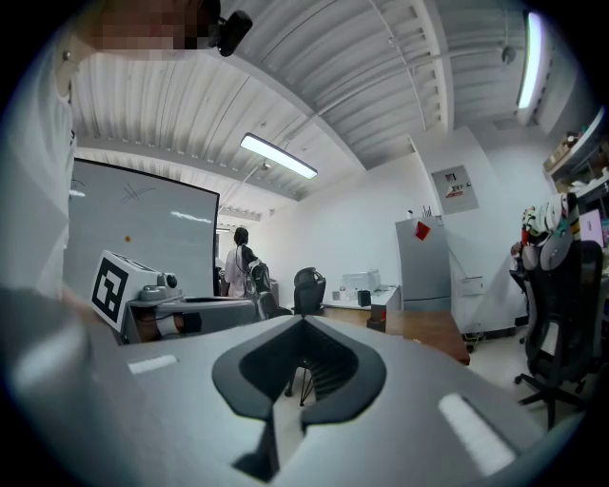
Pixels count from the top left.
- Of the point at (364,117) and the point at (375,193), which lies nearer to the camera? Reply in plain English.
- Of the point at (364,117) and the point at (375,193), the camera is closer to the point at (364,117).
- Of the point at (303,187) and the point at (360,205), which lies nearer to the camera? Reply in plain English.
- Of the point at (303,187) and the point at (360,205), the camera is closer to the point at (360,205).
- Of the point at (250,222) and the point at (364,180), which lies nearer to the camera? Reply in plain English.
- Of the point at (250,222) and the point at (364,180), the camera is closer to the point at (364,180).
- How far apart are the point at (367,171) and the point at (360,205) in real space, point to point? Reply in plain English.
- Measured point to point, the point at (367,171) and the point at (360,205) are 0.68 m apart.
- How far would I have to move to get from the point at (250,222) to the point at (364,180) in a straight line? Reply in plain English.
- Straight-line distance, the point at (250,222) to the point at (364,180): 3.64 m.
